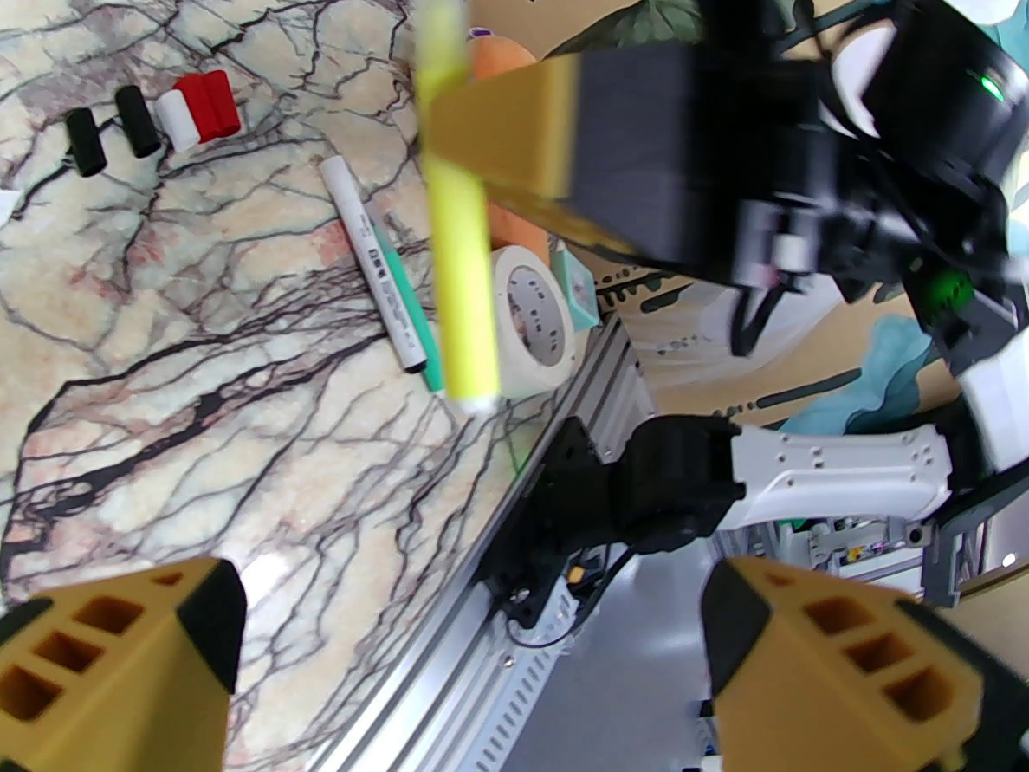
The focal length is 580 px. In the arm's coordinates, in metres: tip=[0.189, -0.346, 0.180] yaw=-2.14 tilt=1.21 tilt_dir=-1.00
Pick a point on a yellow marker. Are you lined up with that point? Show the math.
Yellow marker: at (455, 191)
Spot straight below the gripper: (131, 568)
Error right in the image ≈ 0.008 m
Error up in the image ≈ 0.095 m
Image right, in the arm's axes = (cos(yaw), sin(yaw)) = (cos(-2.14), sin(-2.14)) = (-0.539, -0.842)
Image up, in the arm's axes = (-sin(yaw), cos(yaw)) = (0.842, -0.539)
Move = error right × image right + error up × image up = 0.008 × (-0.539, -0.842) + 0.095 × (0.842, -0.539) = (0.076, -0.058) m
Target = tip + move = (0.189, -0.346) + (0.076, -0.058) = (0.265, -0.404) m
Length of the move = √(0.076² + (-0.058)²) = 0.096 m
Lined up (within 0.02 m)? 0.096 ≥ 0.02, so no
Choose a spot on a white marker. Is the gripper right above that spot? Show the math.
White marker: at (336, 172)
Spot straight below the gripper: (131, 568)
Error right in the image ≈ 0.072 m
Error up in the image ≈ 0.251 m
Image right, in the arm's axes = (cos(yaw), sin(yaw)) = (cos(-2.14), sin(-2.14)) = (-0.539, -0.842)
Image up, in the arm's axes = (-sin(yaw), cos(yaw)) = (0.842, -0.539)
Move = error right × image right + error up × image up = 0.072 × (-0.539, -0.842) + 0.251 × (0.842, -0.539) = (0.173, -0.196) m
Target = tip + move = (0.189, -0.346) + (0.173, -0.196) = (0.362, -0.542) m
Length of the move = √(0.173² + (-0.196)²) = 0.261 m
Lined up (within 0.02 m)? 0.261 ≥ 0.02, so no
